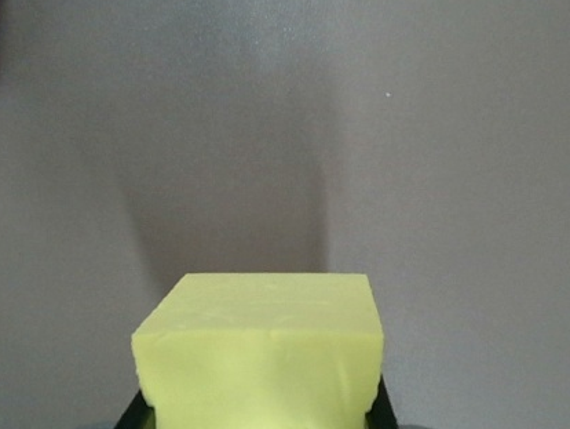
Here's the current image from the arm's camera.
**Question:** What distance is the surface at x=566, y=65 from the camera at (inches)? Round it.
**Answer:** Approximately 9 in

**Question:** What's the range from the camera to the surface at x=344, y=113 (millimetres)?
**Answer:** Approximately 220 mm

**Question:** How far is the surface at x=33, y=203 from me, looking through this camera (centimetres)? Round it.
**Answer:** Approximately 22 cm

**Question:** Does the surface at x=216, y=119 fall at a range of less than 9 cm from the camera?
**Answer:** Nope

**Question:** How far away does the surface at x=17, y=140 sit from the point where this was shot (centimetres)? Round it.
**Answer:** Approximately 22 cm

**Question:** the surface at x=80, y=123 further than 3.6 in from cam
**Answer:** Yep

